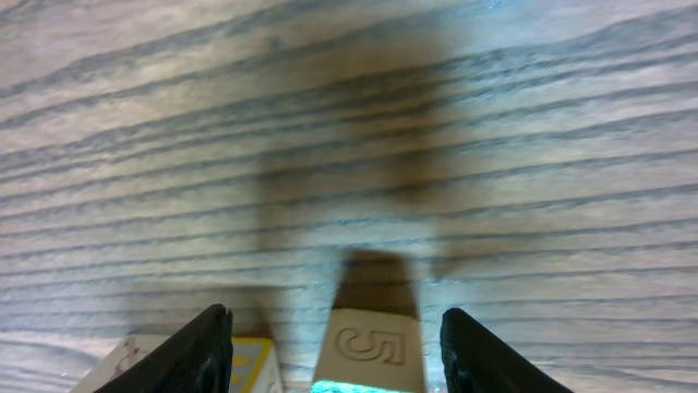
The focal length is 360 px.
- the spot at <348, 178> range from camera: 4.1 inches.
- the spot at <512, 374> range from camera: 2.4 inches.
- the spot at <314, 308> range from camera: 4.7 inches.
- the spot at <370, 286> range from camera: 4.5 inches.
